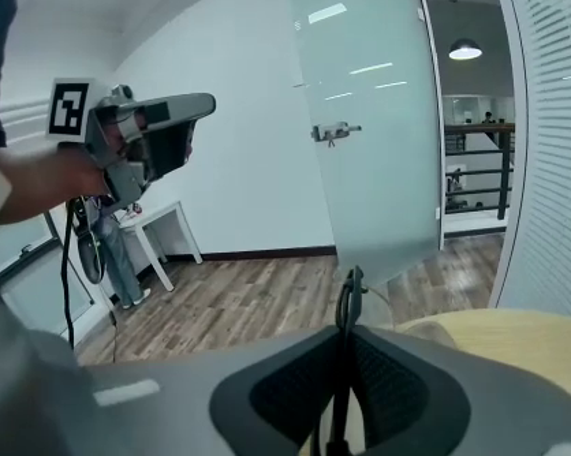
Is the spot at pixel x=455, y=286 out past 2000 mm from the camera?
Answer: No.
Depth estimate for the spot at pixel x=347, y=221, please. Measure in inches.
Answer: 41.4 in.
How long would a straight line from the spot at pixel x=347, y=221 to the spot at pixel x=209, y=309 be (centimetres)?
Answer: 133.7 cm.
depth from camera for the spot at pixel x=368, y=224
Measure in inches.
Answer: 43.0 in.
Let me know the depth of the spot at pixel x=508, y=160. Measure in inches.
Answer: 40.2 in.
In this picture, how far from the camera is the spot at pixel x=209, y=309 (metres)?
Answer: 1.674 m.
